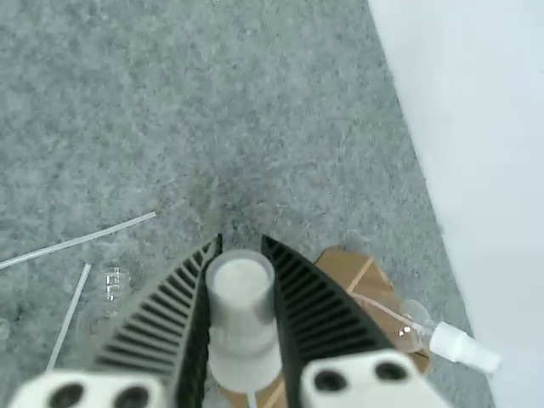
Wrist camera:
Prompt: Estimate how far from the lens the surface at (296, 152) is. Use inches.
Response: Roughly 11.9in.

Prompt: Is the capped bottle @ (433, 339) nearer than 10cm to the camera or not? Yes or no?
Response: No

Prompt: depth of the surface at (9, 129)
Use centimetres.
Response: 20.4cm, roughly.

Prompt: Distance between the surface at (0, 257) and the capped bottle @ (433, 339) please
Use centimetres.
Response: They're about 25.1cm apart.

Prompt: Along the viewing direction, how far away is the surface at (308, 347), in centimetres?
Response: That's 8.5cm.

